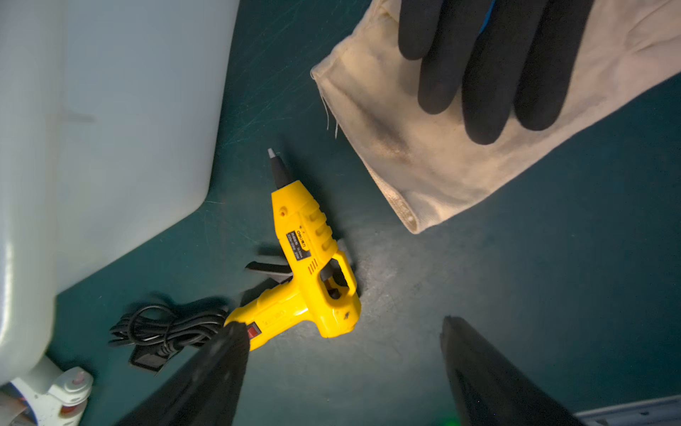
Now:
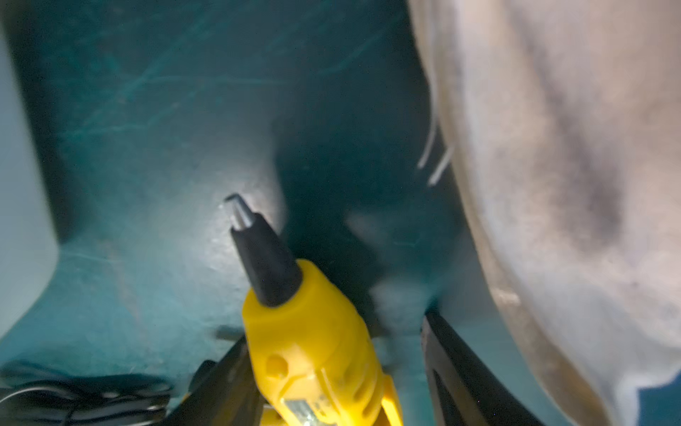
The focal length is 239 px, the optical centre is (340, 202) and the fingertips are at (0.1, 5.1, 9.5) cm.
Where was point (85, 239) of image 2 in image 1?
[214, 192]
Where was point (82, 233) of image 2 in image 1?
[214, 189]
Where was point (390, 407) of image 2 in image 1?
[341, 261]
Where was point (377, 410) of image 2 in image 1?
[331, 252]
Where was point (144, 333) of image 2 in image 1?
[224, 249]
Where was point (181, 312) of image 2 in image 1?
[245, 235]
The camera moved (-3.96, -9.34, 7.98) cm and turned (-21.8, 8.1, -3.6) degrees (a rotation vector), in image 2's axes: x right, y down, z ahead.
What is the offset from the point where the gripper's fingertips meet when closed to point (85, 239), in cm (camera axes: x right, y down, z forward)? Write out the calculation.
In image 1: (214, 192)
Lens distortion: small
With the camera's turn undone = (214, 192) rotated by (21.8, -8.1, 3.6) degrees = (154, 77)
Disparity in y = 77 − 239 = -162 px
Pixels from centre = 77 − 202 = -125 px
Depth = (focal length × move down − pixels from centre × move ahead) ÷ disparity = (239 × (-9.34) − (-125) × 7.98) ÷ (-162) = (-2232.26 − (-997.5)) ÷ (-162) = -1234.76 ÷ (-162) = 7.6 cm
Right of the camera = (x − centre x) × depth ÷ focal length = (85 − 340) × 7.6 ÷ 239 = -8.1 cm
Down from the camera = (y − centre y) × depth ÷ focal length = (239 − 202) × 7.6 ÷ 239 = 1.2 cm
From the fingertips = (right, down, depth) − fingertips = (-8.1, 1.2, 7.6) − (0.1, 5.1, 9.5) = (-8.2, -3.9, -1.9) cm
Between the fingers? no
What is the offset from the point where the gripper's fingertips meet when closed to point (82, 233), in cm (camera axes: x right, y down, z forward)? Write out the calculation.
In image 1: (214, 189)
Lens distortion: small
With the camera's turn undone = (214, 189) rotated by (21.8, -8.1, 3.6) degrees = (153, 73)
Disparity in y = 73 − 233 = -160 px
Pixels from centre = 73 − 202 = -129 px
Depth = (focal length × move down − pixels from centre × move ahead) ÷ disparity = (239 × (-9.34) − (-129) × 7.98) ÷ (-160) = (-2232.26 − (-1029.42)) ÷ (-160) = -1202.84 ÷ (-160) = 7.5 cm
Right of the camera = (x − centre x) × depth ÷ focal length = (82 − 340) × 7.5 ÷ 239 = -8.1 cm
Down from the camera = (y − centre y) × depth ÷ focal length = (233 − 202) × 7.5 ÷ 239 = 1.0 cm
From the fingertips = (right, down, depth) − fingertips = (-8.1, 1.0, 7.5) − (0.1, 5.1, 9.5) = (-8.2, -4.1, -2.0) cm
Between the fingers? no
